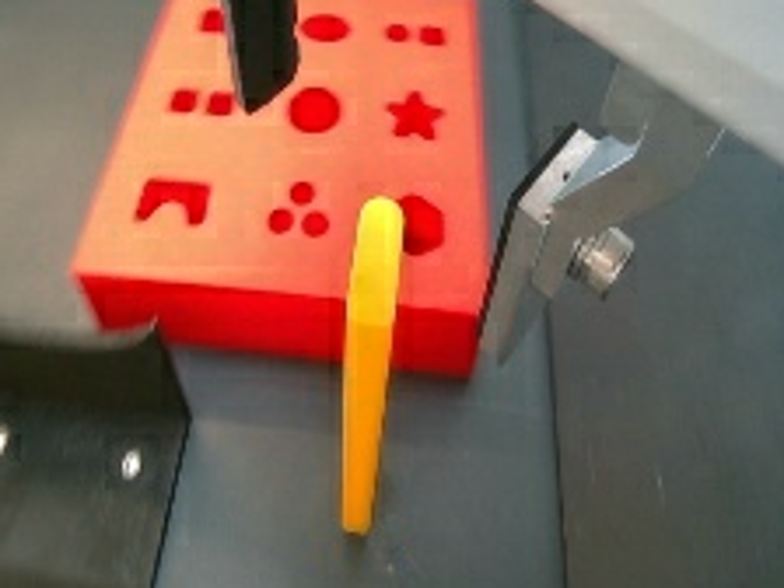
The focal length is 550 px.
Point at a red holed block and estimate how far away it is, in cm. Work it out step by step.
Location: (208, 222)
Endpoints: (117, 142), (485, 187)
Size in pixels = sqrt((485 - 117)**2 + (187 - 142)**2) = 371 px
Real size ~ 22.9 cm
Depth = focal length * real size / size in pixels = 550 * 22.9 / 371 = 33.9 cm
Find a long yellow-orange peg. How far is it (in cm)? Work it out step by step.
Location: (372, 271)
Endpoints: (344, 362), (386, 367)
Size in pixels = sqrt((386 - 344)**2 + (367 - 362)**2) = 42 px
Real size ~ 1.4 cm
Depth = focal length * real size / size in pixels = 550 * 1.4 / 42 = 18.3 cm
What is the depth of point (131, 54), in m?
0.462
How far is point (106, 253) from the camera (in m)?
0.302
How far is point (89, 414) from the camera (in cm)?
30.6
